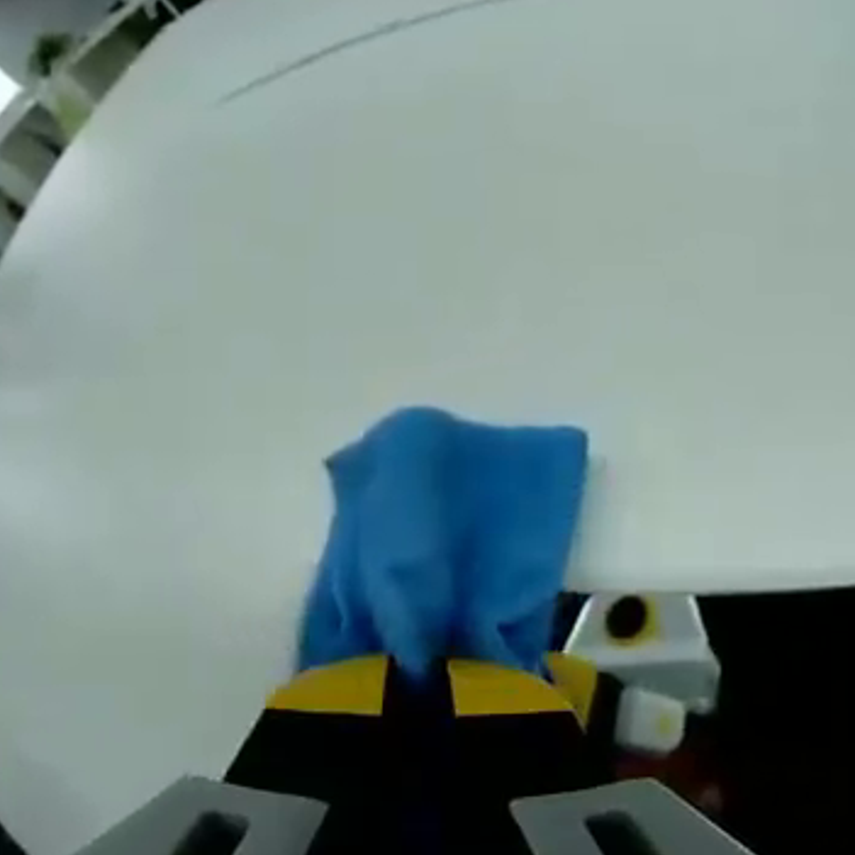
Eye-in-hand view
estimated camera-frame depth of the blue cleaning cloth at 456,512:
11.9 cm
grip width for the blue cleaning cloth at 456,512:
5.7 cm
